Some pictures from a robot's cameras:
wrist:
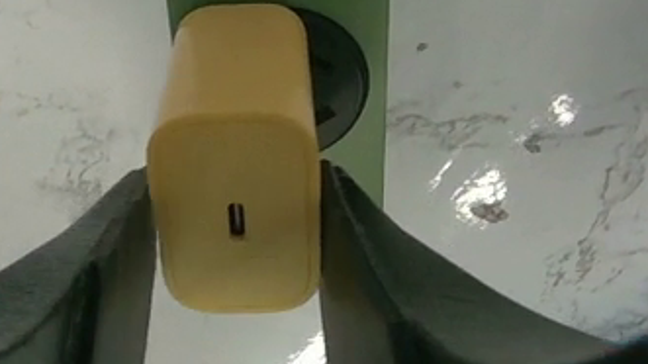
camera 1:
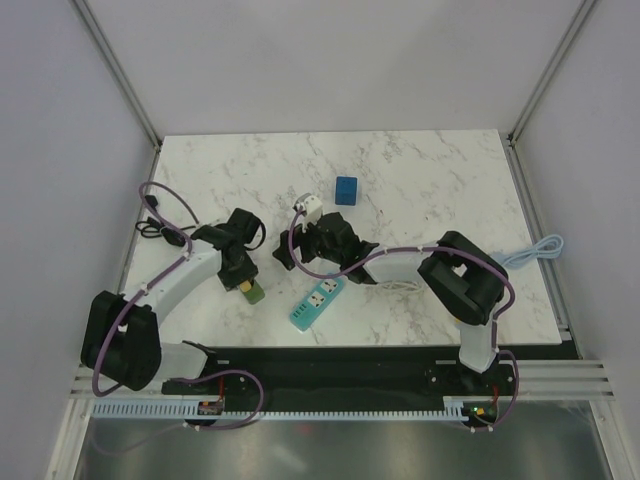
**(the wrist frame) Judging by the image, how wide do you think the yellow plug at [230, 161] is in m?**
About 0.028 meters.

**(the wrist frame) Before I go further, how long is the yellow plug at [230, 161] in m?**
I'd put the yellow plug at [230, 161] at 0.057 meters.

